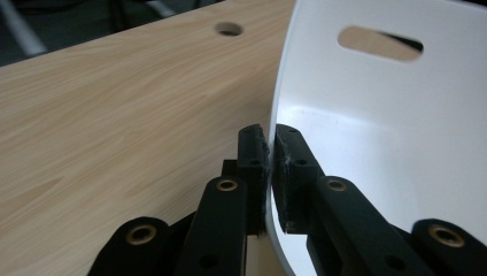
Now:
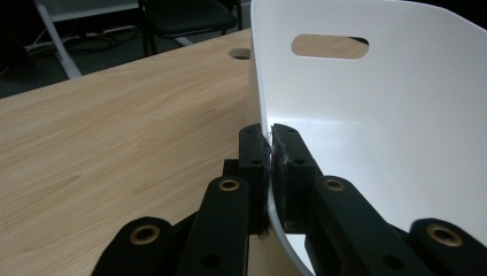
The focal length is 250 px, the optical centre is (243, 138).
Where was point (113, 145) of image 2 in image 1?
[95, 140]
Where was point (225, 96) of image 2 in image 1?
[215, 79]
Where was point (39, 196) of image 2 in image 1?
[15, 205]
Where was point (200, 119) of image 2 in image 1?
[190, 107]
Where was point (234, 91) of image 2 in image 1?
[225, 74]
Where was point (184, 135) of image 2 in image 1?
[174, 126]
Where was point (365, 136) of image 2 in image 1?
[361, 126]
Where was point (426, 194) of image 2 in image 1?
[420, 187]
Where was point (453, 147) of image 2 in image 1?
[450, 143]
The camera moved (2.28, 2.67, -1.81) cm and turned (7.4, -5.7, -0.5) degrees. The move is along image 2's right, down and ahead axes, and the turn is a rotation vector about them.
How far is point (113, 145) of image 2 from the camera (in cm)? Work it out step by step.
Match in image 1: (95, 140)
Lens distortion: small
Corrected for the turn = (95, 140) rotated by (-7.4, 5.7, 0.5) degrees = (126, 170)
Disparity in y = 170 − 145 = 25 px
Pixels from centre = 170 − 138 = 32 px
Depth = (focal length × move down − pixels from centre × move ahead) ÷ disparity = (250 × 2.67 − 32 × (-1.81)) ÷ 25 = (667.5 − (-57.92)) ÷ 25 = 725.42 ÷ 25 = 29.0 cm
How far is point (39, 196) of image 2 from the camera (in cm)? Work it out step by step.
Match in image 1: (15, 205)
Lens distortion: small
Corrected for the turn = (15, 205) rotated by (-7.4, 5.7, 0.5) degrees = (48, 232)
Disparity in y = 232 − 196 = 36 px
Pixels from centre = 232 − 138 = 94 px
Depth = (focal length × move down − pixels from centre × move ahead) ÷ disparity = (250 × 2.67 − 94 × (-1.81)) ÷ 36 = (667.5 − (-170.14)) ÷ 36 = 837.64 ÷ 36 = 23.3 cm
